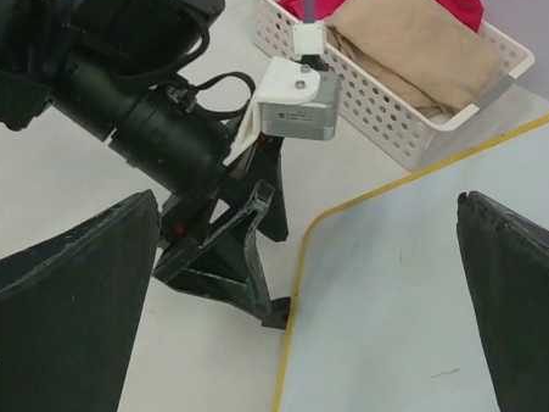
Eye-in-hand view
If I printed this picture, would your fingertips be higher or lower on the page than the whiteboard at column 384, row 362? In the picture, the fingertips appear higher than the whiteboard at column 384, row 362.
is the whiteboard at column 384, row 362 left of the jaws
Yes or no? no
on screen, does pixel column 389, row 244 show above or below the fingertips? In the frame, pixel column 389, row 244 is below the fingertips.
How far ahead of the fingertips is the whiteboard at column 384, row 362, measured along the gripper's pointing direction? 17 millimeters from the fingertips.
